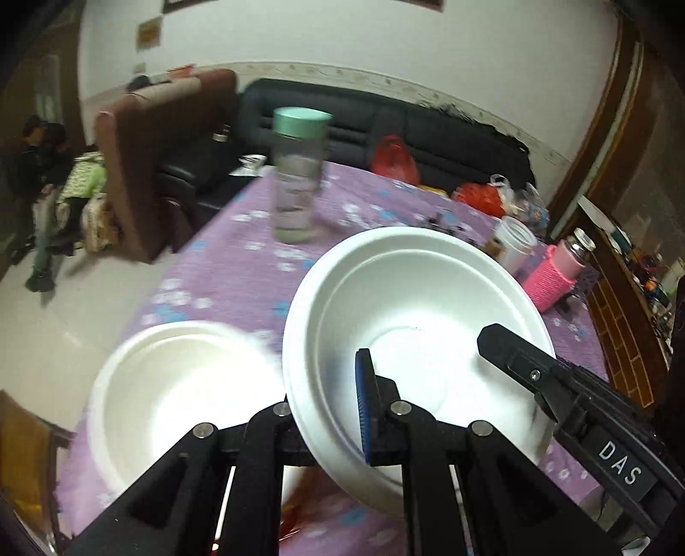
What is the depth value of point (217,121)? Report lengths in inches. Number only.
48.4
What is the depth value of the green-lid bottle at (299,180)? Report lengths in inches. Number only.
13.3
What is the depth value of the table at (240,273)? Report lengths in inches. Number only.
13.9
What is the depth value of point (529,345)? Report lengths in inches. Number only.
4.1
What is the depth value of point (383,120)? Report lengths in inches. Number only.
45.8
